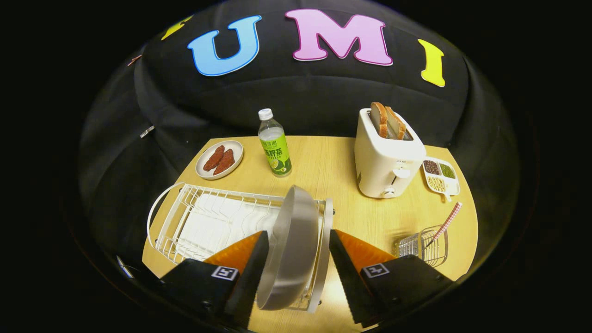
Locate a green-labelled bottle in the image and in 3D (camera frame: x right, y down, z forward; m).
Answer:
(274,145), at (-0.057, -0.070, 0.338)

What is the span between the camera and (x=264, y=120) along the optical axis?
298 mm

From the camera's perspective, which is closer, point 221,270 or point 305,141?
point 221,270

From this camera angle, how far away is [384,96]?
434 millimetres

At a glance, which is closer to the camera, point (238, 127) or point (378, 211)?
point (378, 211)

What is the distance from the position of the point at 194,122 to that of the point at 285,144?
23.77 inches

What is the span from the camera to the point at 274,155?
36.2cm

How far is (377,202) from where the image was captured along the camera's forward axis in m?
0.332

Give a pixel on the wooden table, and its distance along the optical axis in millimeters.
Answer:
(333,162), 447 millimeters

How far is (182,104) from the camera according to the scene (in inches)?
19.48

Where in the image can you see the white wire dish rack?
(217, 222)

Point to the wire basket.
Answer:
[424,248]

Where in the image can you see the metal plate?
(292, 245)

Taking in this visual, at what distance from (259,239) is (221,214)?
29.2 centimetres

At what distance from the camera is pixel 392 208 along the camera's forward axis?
1.020 ft

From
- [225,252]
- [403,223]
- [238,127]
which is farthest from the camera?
[238,127]

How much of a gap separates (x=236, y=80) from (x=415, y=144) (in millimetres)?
606

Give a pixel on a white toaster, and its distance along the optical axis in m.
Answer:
(388, 159), 0.236 m

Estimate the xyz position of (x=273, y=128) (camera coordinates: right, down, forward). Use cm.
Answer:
(-6.0, -11.2, 32.1)

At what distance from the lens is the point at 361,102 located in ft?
1.550

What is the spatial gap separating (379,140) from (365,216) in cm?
19.4

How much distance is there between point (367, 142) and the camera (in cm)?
28.8

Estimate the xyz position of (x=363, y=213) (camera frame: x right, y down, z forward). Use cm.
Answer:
(14.9, 10.9, 32.0)
